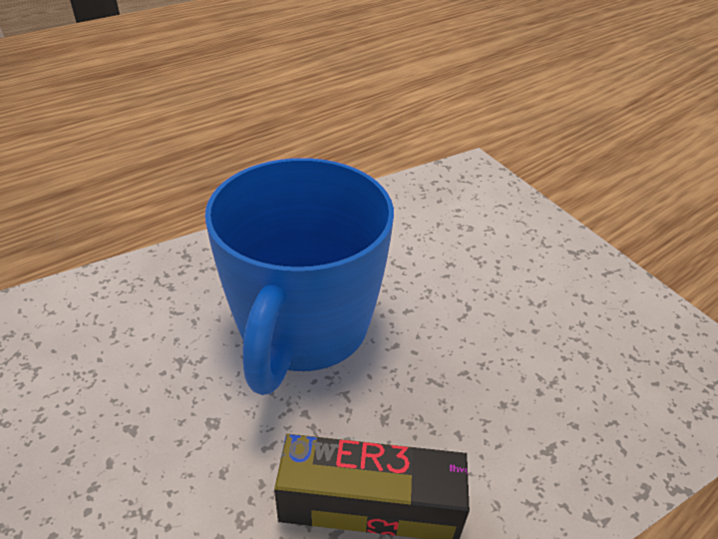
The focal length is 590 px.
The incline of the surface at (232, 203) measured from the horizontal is 87 degrees.
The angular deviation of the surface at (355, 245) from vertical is 7 degrees.
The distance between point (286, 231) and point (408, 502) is 146 millimetres.
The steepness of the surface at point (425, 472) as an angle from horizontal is 0 degrees.
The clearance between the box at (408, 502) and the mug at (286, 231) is 18 millimetres.
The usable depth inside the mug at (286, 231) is 61 millimetres.
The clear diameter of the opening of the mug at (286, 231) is 73 millimetres.
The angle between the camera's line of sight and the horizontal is 42 degrees.
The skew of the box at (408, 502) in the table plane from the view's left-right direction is 6 degrees.
